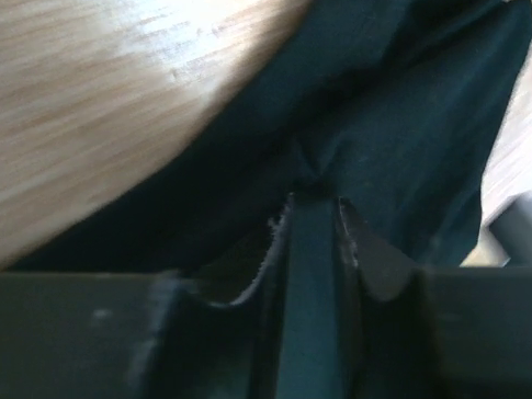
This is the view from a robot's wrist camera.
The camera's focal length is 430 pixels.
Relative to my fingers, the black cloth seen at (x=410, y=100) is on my right.
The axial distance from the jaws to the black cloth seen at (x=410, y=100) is 3 cm.
